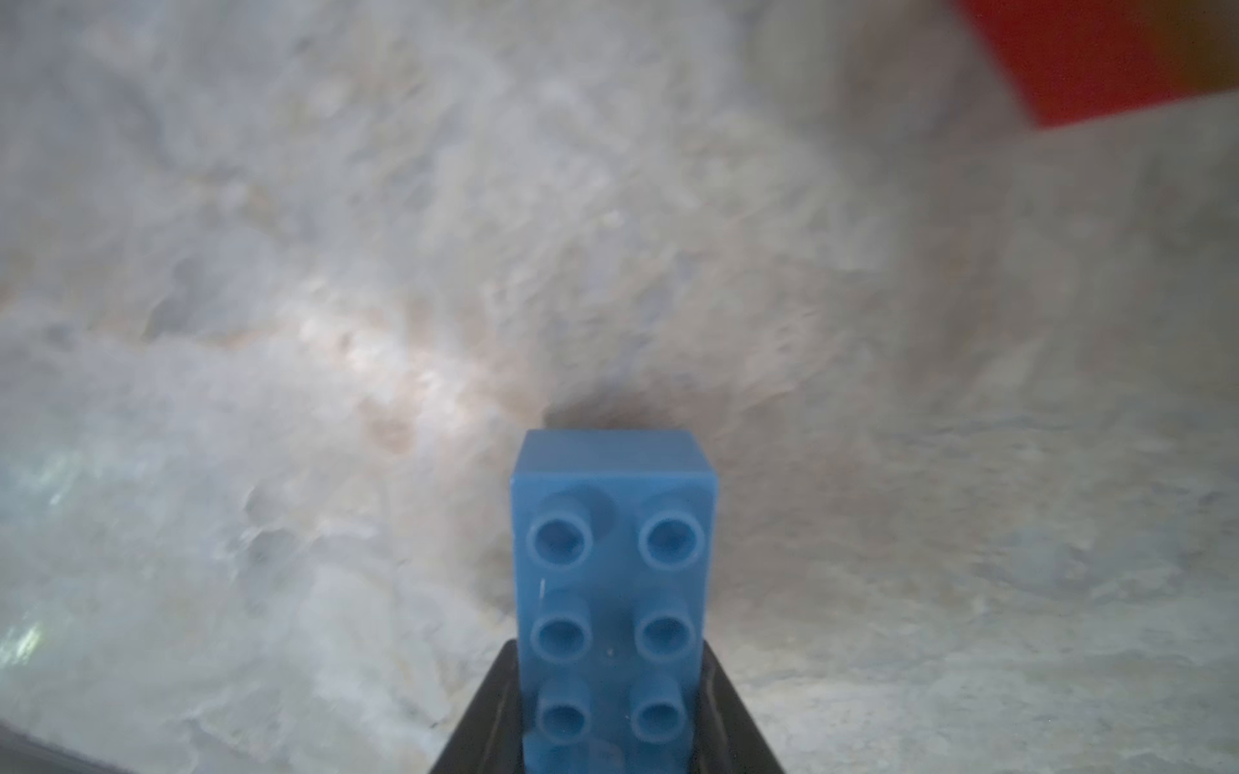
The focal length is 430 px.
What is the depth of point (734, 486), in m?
0.096
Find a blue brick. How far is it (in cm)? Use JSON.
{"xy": [613, 493], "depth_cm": 6.8}
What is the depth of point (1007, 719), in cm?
12.4
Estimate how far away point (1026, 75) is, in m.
0.069
